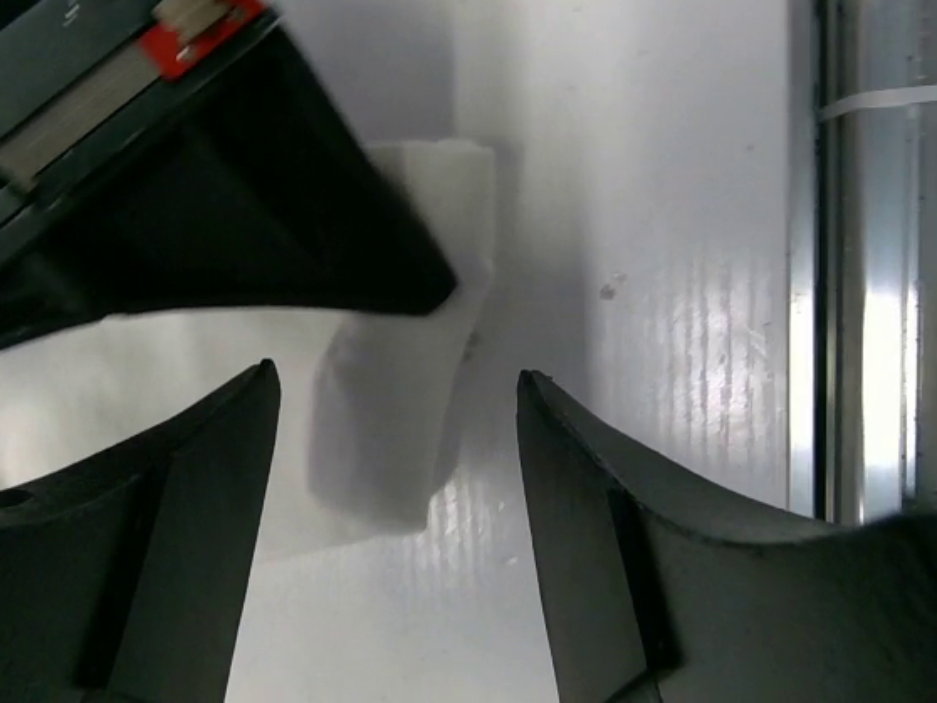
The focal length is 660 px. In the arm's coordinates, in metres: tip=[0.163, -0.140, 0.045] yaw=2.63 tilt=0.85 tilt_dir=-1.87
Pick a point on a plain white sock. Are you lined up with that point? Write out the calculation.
Plain white sock: pixel (398, 418)
Where the gripper would land, going straight down: (431, 361)
Gap right in the image ≈ -0.009 m
Gap up in the image ≈ -0.018 m
Image right, in the arm's axes = (cos(yaw), sin(yaw)) = (cos(2.63), sin(2.63)) = (-0.872, 0.490)
Image up, in the arm's axes = (-sin(yaw), cos(yaw)) = (-0.490, -0.872)
Move = gap right * image right + gap up * image up = -0.009 * (-0.872, 0.490) + (-0.018) * (-0.490, -0.872) = (0.017, 0.011) m
Target = tip + move = (0.163, -0.140) + (0.017, 0.011) = (0.180, -0.129) m
Length of the move = sqrt(0.017^2 + 0.011^2) = 0.02025 m
Lined up (within 0.02 m)? 0.02025 >= 0.02, so no
